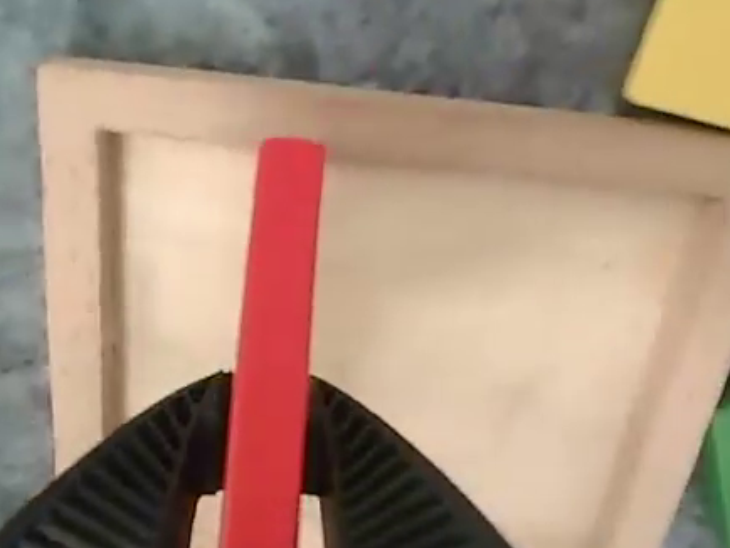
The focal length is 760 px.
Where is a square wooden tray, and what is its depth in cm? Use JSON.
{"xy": [76, 247], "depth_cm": 13.8}
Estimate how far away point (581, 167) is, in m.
0.126
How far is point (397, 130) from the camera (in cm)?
12.5
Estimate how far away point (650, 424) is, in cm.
14.5
